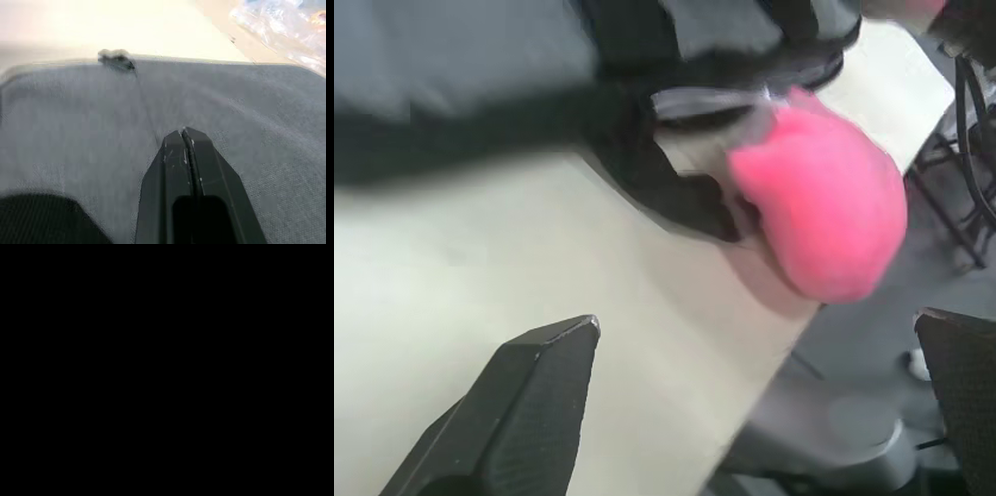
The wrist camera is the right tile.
[request] gripper aperture needed for the fluffy pink ball at column 823, row 209 (inches)?
[reply] 3.0
[request] Tell me the distance from the viewpoint to the fluffy pink ball at column 823, row 209. Report lengths in inches.
[reply] 7.3
